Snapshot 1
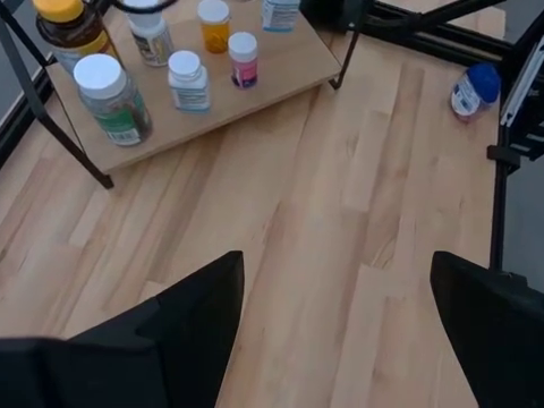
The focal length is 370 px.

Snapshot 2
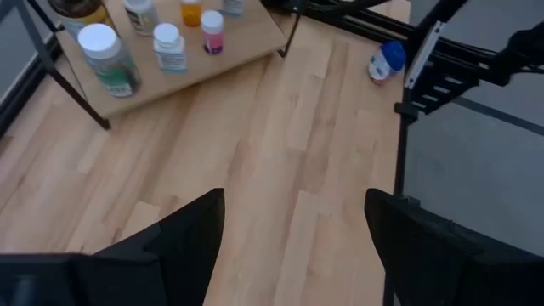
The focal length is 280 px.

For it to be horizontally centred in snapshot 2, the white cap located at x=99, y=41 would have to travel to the right.
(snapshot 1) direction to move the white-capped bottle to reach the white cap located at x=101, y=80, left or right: left
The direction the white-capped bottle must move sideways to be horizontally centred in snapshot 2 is right.
